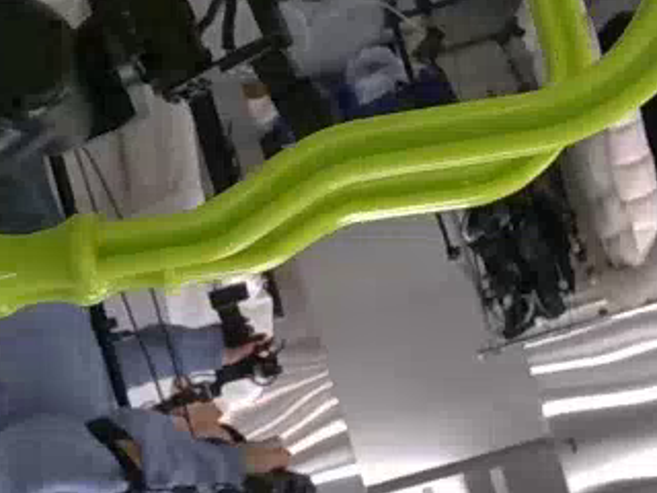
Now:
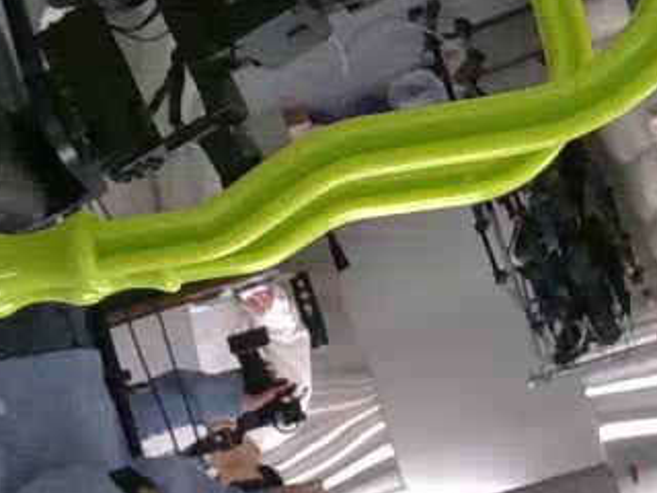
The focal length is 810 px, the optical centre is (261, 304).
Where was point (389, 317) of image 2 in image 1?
[341, 292]
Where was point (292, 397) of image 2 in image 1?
[269, 351]
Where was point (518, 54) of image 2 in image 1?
[476, 34]
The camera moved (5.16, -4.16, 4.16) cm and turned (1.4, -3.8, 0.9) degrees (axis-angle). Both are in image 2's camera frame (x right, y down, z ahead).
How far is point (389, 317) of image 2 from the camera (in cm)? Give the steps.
Same point in image 1: (341, 292)
Lens distortion: small
With the camera's turn undone = (341, 292) rotated by (-1.4, 3.8, -0.9) degrees = (396, 310)
Shift in x = 396 − 389 = 7 px, too small to triangulate
Depth by eye ≈ 492.9 cm
